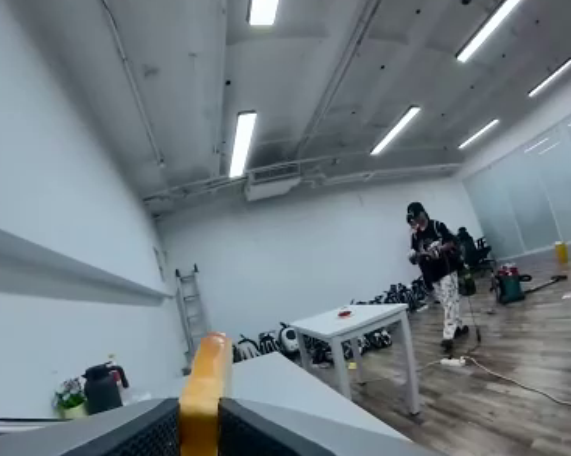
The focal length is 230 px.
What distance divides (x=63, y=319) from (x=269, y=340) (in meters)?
2.900

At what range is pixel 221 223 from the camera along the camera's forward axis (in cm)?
415.8

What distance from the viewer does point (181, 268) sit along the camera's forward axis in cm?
364.7

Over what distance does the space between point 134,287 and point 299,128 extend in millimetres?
3380

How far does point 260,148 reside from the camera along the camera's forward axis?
398.9 cm

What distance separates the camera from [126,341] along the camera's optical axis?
130.5 centimetres

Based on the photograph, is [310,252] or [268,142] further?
[310,252]

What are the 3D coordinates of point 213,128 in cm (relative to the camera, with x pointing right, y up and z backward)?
(-79.4, 123.7, -276.8)

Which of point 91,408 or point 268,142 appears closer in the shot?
point 91,408

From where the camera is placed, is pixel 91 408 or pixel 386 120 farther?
pixel 386 120

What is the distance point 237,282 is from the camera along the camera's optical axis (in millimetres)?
3851

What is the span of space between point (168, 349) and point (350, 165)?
4.745 meters

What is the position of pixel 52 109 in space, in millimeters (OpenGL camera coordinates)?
(-1252, 802, -912)

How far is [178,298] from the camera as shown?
341.9 centimetres

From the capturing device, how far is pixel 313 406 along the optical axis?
0.540m

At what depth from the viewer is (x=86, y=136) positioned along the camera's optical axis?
140.7 cm

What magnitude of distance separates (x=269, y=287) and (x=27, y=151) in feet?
12.285
